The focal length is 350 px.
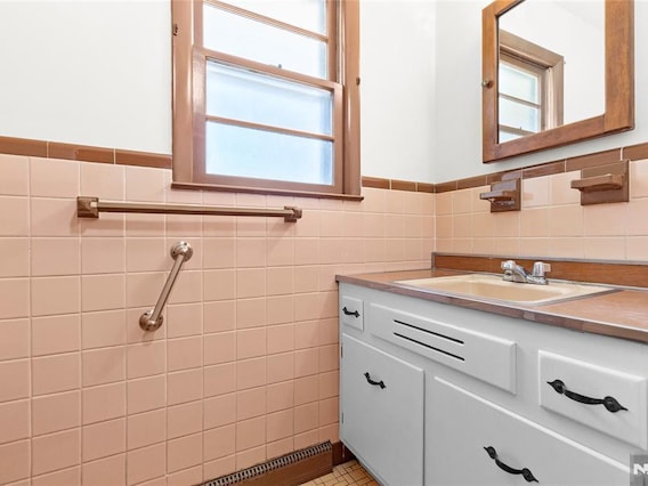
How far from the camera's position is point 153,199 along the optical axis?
1160mm

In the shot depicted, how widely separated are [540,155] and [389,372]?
38.5 inches

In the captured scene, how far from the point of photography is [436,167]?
174 cm

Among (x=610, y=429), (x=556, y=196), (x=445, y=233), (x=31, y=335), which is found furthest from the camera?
(x=445, y=233)

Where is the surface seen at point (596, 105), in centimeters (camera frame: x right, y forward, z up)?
(88, 109, 44)

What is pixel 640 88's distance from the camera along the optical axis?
39.4 inches

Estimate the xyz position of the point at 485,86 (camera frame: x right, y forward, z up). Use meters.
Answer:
(0.69, 1.45, 0.66)

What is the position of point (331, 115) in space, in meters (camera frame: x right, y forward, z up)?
(0.03, 1.51, 0.55)

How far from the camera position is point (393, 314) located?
1130 millimetres

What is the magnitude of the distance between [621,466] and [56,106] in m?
1.59

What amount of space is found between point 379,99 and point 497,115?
51 cm

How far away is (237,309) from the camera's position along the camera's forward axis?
1.28 metres

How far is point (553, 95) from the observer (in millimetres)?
1225

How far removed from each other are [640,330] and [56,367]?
55.6 inches

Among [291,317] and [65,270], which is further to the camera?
[291,317]

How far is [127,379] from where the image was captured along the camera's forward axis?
3.70ft

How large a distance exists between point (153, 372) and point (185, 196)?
0.59 meters

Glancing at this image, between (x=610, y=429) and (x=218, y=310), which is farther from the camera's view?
(x=218, y=310)

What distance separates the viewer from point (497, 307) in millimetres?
784

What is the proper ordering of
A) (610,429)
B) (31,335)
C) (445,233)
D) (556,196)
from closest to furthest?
(610,429)
(31,335)
(556,196)
(445,233)

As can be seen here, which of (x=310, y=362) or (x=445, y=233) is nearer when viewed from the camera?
(x=310, y=362)

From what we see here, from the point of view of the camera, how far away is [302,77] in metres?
1.44

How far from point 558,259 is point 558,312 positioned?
62 centimetres
